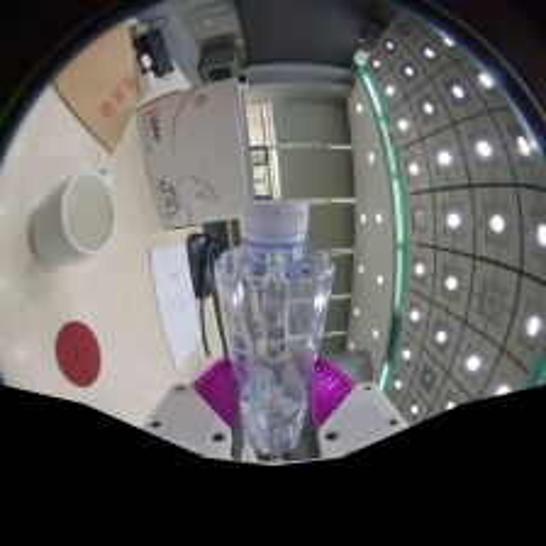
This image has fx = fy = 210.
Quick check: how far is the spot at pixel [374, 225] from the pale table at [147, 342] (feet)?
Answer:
14.5 ft
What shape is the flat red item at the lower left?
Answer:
It is round, like a disc.
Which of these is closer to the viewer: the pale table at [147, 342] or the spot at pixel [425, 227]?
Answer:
the pale table at [147, 342]
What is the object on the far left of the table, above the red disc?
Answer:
It is a white mug.
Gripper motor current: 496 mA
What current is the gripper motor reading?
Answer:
496 mA
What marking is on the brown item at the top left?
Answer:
Red printed characters
